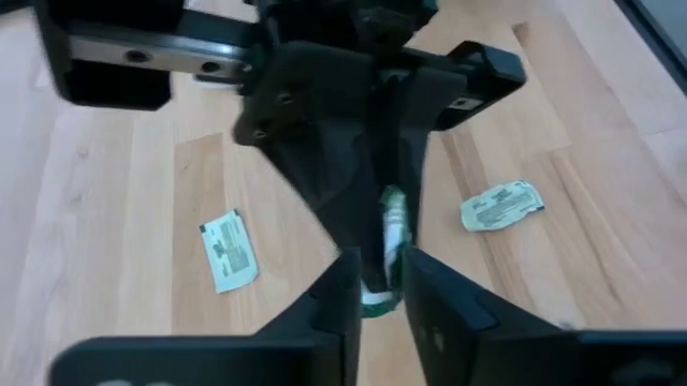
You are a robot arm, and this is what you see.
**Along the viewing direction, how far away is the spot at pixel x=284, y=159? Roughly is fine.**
approximately 0.13 m

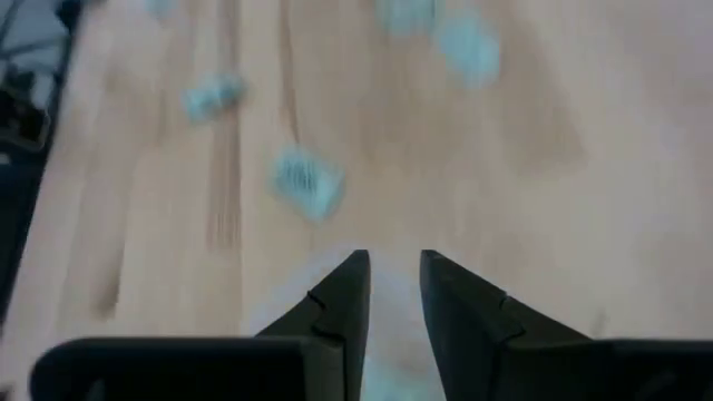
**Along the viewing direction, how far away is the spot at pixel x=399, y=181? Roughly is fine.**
approximately 0.24 m

